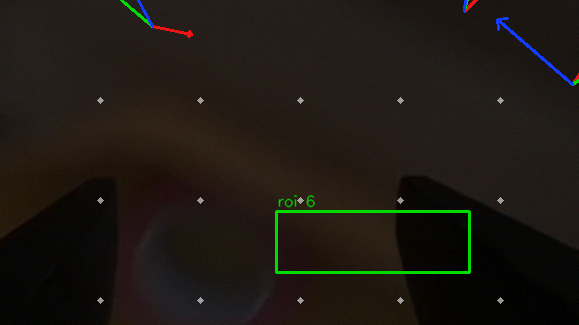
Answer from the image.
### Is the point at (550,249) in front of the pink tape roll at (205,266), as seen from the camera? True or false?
True

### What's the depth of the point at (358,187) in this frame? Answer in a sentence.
It's about 23.0 cm away.

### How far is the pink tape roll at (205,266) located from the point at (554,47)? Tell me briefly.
About 13.0 cm.

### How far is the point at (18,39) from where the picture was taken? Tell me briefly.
22.1 cm or so.

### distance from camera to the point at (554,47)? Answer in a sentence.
The camera is 20.7 cm from the point at (554,47).

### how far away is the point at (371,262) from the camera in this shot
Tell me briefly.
Depth: 23.6 cm.

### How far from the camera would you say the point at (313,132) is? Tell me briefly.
About 22.4 cm from the camera.

